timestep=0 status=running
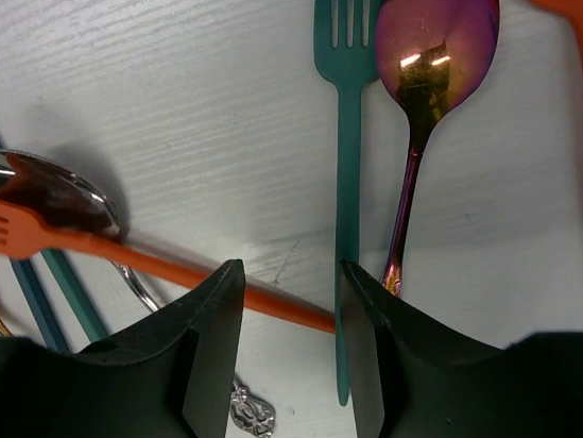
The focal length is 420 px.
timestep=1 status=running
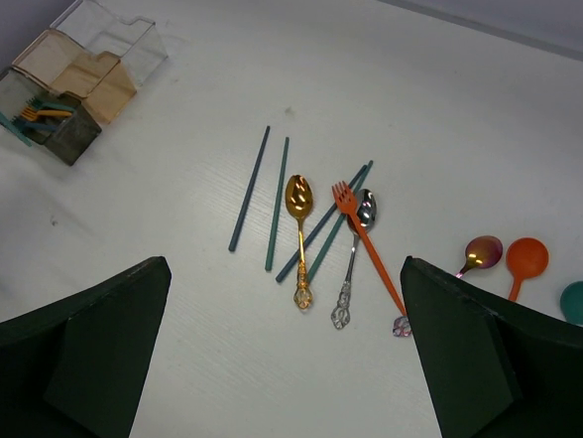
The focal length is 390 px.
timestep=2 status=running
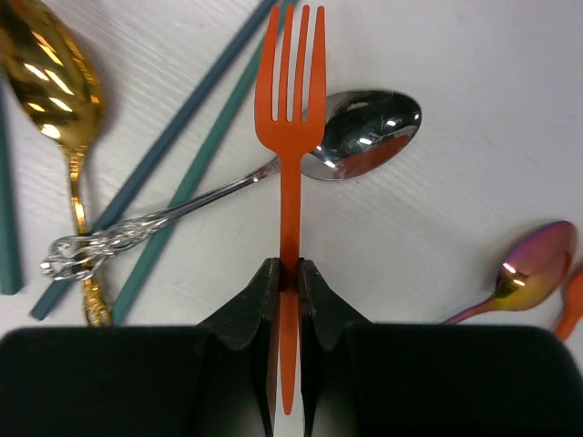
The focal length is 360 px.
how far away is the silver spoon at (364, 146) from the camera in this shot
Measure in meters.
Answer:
0.133 metres.
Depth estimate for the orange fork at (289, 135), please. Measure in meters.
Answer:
0.117 metres.
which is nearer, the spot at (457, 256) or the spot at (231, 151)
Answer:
The spot at (231, 151).
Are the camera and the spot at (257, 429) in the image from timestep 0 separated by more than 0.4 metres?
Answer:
No.
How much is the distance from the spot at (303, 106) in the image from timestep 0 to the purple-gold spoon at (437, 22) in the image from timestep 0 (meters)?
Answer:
0.047 metres.
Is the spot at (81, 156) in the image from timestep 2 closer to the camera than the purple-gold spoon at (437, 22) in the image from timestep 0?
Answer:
No.
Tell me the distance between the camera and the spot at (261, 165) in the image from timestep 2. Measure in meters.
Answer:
0.151 metres.
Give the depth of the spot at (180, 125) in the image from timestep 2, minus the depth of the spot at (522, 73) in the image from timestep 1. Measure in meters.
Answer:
-0.393 metres.
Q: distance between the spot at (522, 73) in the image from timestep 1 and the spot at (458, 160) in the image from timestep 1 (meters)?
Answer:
0.171 metres.
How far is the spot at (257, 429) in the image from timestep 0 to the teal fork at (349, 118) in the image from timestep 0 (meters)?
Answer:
0.149 metres.
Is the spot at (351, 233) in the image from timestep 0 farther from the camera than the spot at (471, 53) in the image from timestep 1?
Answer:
No.
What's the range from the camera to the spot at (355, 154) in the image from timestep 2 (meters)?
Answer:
0.135 metres.
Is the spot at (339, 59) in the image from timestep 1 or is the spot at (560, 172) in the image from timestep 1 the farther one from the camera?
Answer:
The spot at (339, 59) in the image from timestep 1.
